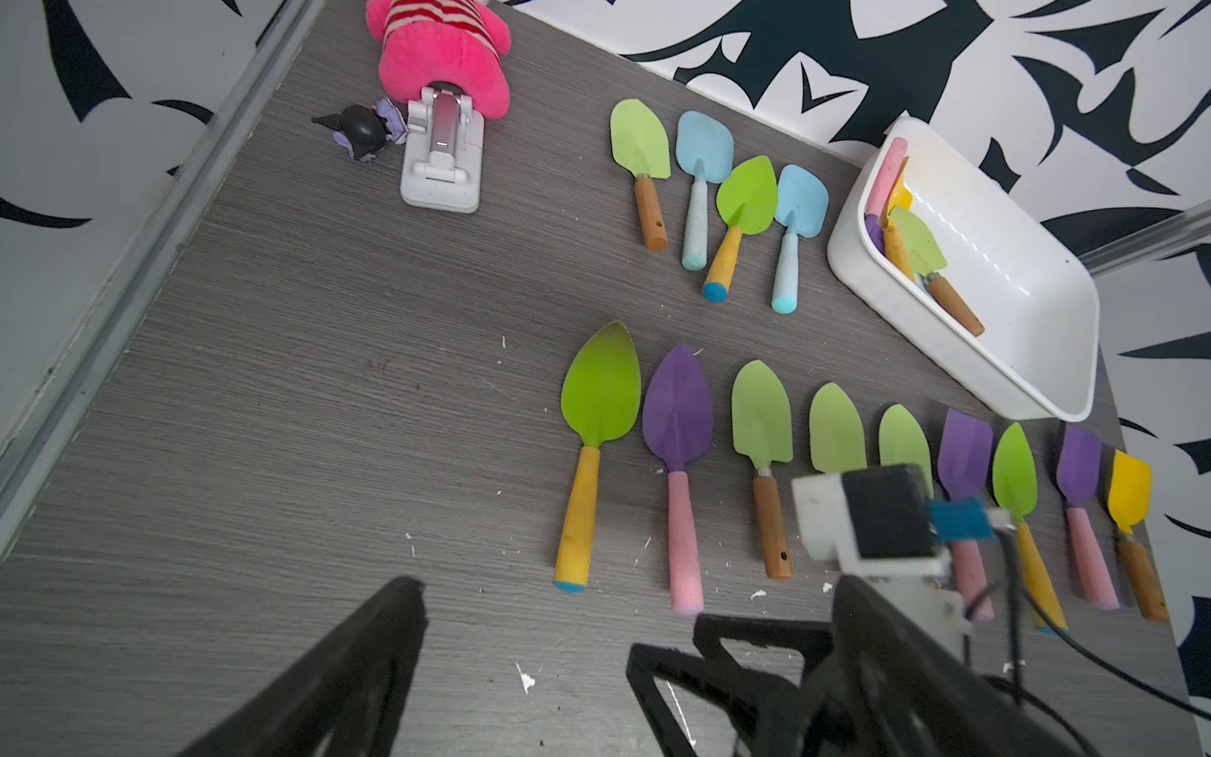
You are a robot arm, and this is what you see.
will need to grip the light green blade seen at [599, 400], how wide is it 7.0 centimetres
